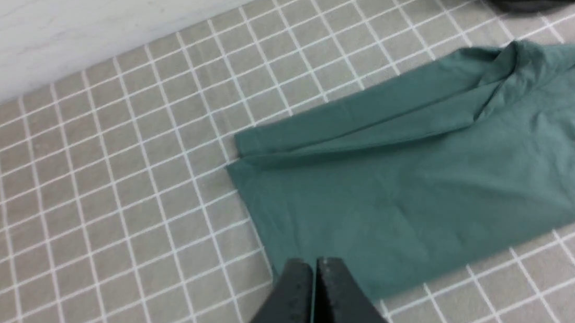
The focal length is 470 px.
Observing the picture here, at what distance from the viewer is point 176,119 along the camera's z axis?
2.026 ft

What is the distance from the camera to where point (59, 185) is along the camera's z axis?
610 mm

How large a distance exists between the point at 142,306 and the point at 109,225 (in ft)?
0.36

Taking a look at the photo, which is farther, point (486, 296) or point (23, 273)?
point (23, 273)

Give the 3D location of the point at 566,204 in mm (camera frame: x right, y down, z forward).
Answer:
(282, 43, 470)

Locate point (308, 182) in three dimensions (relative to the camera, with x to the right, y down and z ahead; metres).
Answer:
(0.024, 0.024, 0.543)

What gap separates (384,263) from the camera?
48.9cm

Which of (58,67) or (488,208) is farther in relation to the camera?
(58,67)

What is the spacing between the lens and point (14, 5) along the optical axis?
0.55 metres

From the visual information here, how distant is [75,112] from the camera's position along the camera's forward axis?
2.140 ft

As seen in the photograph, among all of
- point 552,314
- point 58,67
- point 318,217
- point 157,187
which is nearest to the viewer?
point 552,314

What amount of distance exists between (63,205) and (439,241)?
1.477 ft

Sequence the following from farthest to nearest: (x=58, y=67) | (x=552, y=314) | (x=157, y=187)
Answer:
(x=58, y=67), (x=157, y=187), (x=552, y=314)

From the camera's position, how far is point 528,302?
1.469 ft

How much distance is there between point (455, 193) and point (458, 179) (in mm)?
16

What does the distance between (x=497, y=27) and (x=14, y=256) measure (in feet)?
2.13

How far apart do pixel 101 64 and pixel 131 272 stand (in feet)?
1.01

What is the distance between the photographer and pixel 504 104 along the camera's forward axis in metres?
0.52

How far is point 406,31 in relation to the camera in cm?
60.5

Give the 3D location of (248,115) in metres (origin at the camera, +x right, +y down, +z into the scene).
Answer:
(-0.049, -0.058, 0.599)

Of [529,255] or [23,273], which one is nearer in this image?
[529,255]

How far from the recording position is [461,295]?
463 millimetres

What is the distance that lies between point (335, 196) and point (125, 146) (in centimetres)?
28.2
